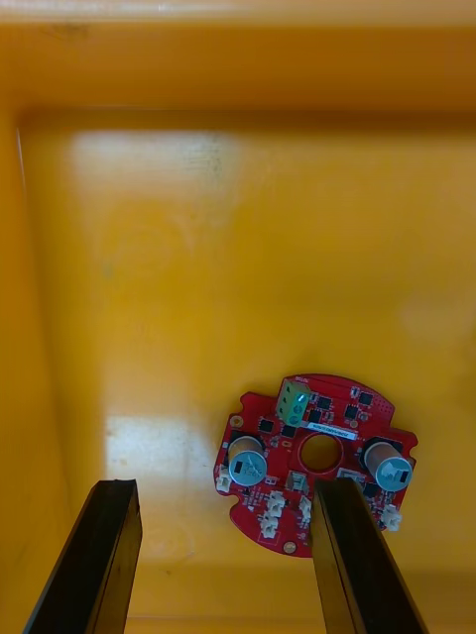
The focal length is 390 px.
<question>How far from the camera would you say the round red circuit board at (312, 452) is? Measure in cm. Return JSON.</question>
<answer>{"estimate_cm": 18.5}</answer>
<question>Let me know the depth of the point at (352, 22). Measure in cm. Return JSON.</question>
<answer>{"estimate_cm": 9.2}</answer>
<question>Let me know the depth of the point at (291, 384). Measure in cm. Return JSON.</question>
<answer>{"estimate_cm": 17.5}</answer>
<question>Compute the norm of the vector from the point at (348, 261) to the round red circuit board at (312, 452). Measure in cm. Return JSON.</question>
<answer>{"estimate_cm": 9.2}</answer>
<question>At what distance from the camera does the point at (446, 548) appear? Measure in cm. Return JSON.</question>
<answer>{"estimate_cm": 20.5}</answer>
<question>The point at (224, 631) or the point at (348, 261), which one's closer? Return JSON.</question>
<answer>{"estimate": "point at (348, 261)"}</answer>
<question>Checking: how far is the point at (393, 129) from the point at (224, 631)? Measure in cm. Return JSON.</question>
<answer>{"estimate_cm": 27.3}</answer>
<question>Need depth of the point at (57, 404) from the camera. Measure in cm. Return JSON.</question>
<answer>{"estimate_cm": 18.6}</answer>
